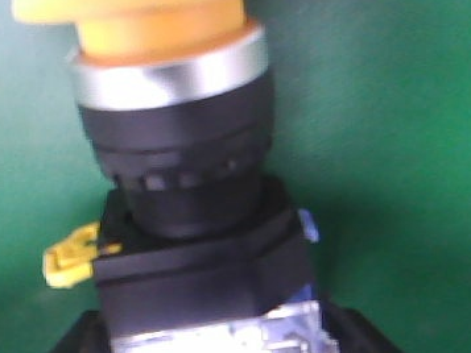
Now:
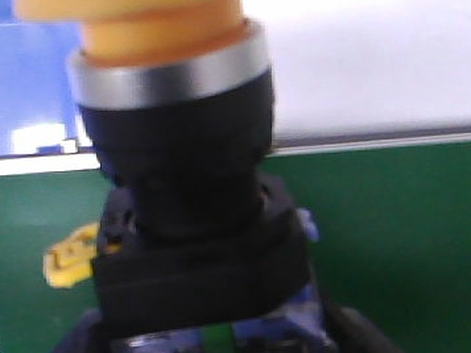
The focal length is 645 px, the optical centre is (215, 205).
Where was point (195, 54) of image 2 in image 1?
moved
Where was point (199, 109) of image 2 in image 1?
moved
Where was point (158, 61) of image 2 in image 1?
moved
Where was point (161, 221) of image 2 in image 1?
moved
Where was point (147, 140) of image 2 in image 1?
moved
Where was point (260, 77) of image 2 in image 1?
on the gripper
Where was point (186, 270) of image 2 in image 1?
moved
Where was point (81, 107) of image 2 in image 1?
on the gripper
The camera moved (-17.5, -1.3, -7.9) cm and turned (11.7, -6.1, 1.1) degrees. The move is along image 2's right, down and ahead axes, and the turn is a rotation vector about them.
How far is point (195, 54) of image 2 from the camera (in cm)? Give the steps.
Same point in image 1: it moved, so can't triangulate
Estimated depth ≈ 8.8 cm
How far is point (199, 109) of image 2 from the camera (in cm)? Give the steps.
Same point in image 1: it moved, so can't triangulate
Estimated depth ≈ 9.1 cm
